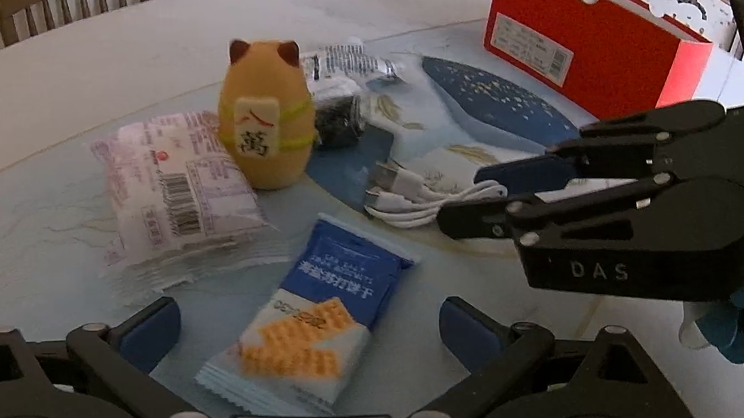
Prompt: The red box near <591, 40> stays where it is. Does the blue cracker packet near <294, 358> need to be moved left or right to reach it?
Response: right

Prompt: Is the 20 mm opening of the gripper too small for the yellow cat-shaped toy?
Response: yes

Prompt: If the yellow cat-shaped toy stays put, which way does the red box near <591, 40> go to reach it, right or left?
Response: left

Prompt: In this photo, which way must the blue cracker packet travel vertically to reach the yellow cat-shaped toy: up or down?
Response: up

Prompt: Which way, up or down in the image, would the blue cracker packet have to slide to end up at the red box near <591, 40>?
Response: up

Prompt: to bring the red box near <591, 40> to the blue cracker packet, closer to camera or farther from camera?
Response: closer

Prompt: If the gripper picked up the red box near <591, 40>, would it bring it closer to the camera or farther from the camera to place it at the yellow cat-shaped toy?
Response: closer

